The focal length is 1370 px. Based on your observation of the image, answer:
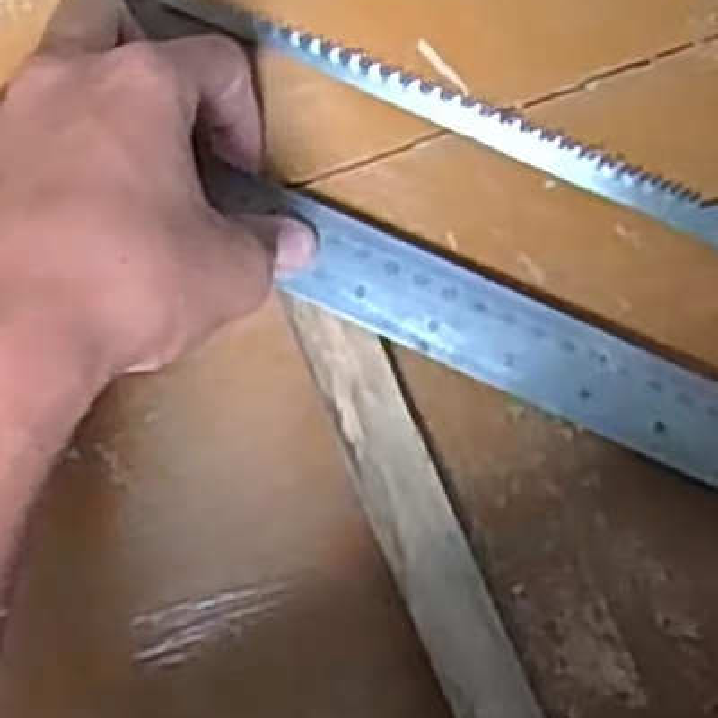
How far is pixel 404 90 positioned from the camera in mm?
436

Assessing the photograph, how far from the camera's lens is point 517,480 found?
44.0 cm

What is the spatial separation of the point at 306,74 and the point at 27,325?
0.16m

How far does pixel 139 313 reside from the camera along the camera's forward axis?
0.34 m

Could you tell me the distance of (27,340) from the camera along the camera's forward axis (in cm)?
31.4

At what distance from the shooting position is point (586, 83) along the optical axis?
438 millimetres

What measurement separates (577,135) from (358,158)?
0.234ft

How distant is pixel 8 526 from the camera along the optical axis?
0.30 meters

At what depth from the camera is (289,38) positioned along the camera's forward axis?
435 mm

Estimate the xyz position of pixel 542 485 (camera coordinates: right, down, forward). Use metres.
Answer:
(0.058, 0.039, 0.439)

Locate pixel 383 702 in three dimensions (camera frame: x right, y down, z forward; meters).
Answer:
(0.008, 0.105, 0.440)

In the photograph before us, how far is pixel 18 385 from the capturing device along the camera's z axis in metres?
0.31

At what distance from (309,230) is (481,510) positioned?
10.3 centimetres

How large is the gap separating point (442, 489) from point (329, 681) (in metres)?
0.07

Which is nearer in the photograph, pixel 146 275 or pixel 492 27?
pixel 146 275

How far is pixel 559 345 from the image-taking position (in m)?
0.43

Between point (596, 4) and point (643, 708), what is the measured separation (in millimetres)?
223

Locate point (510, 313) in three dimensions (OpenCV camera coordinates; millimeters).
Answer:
(48, -15, 431)

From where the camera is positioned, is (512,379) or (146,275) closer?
(146,275)

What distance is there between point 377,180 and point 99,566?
14.9 cm
